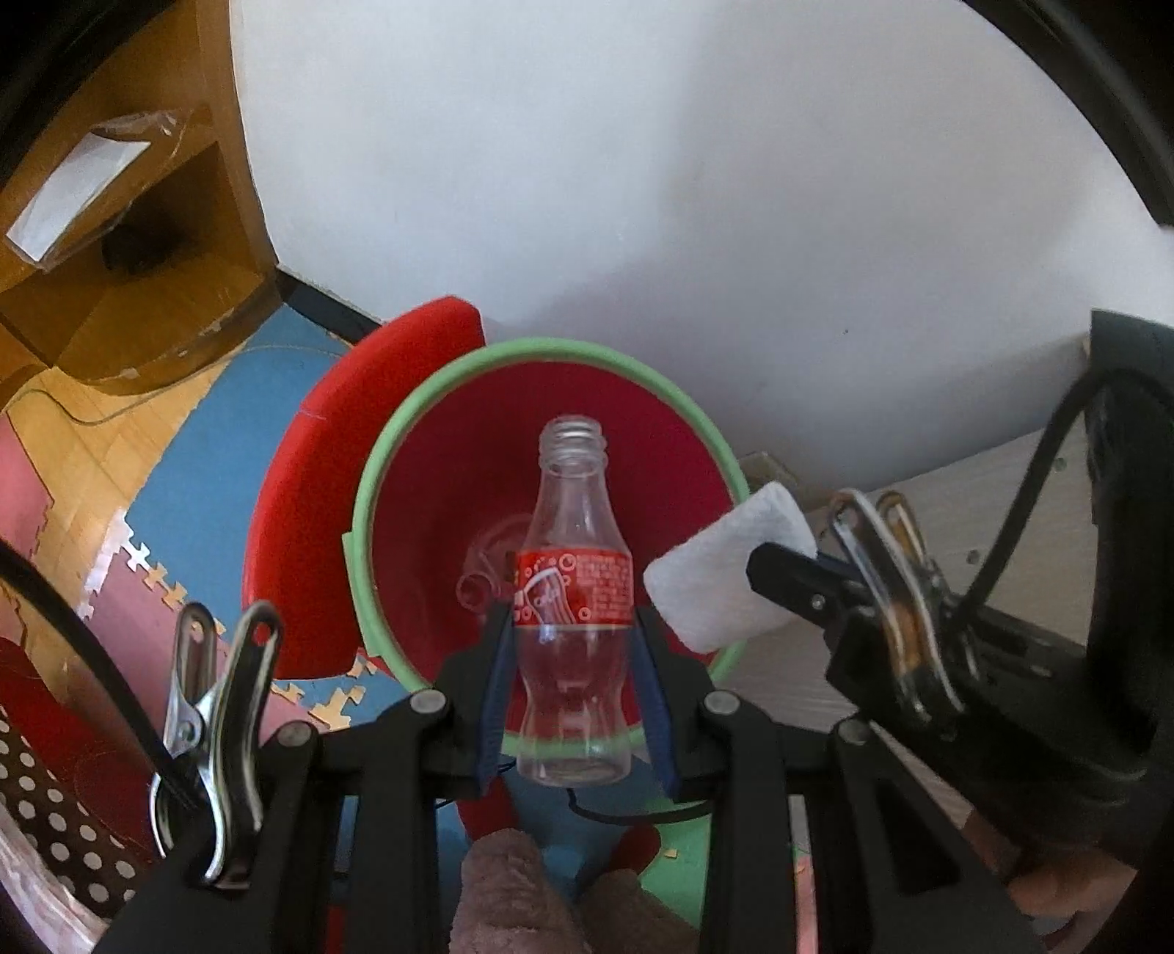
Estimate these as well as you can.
1. Longest side of the red label — how long?
(A) 1.4 cm
(B) 0.7 cm
(C) 3.0 cm
(C)
2. How much is the width of the red label?
1.9 cm.
3. Looking at this photo, what's the depth of the red label?
(A) 10.8 cm
(B) 25.7 cm
(C) 16.6 cm
(D) 7.0 cm
(A)
